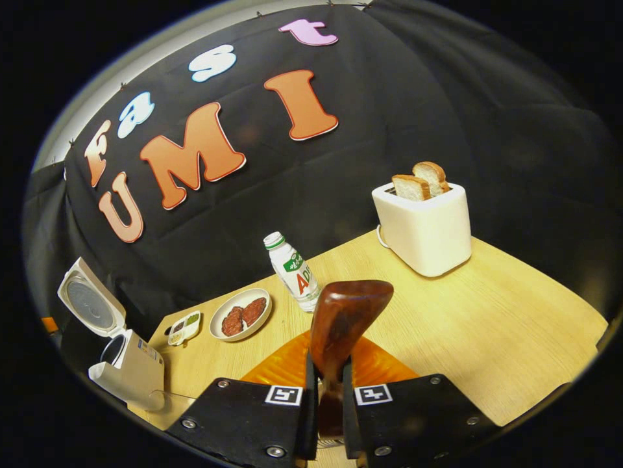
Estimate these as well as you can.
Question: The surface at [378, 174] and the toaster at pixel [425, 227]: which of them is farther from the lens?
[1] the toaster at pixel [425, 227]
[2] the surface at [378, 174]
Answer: [2] the surface at [378, 174]

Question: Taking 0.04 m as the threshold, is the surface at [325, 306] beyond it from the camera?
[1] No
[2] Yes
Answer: [2] Yes

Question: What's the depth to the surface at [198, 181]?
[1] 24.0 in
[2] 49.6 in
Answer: [1] 24.0 in

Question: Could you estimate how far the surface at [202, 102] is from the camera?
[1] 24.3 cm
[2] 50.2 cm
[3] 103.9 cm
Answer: [2] 50.2 cm

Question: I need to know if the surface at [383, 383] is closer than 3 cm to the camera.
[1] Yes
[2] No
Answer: [2] No

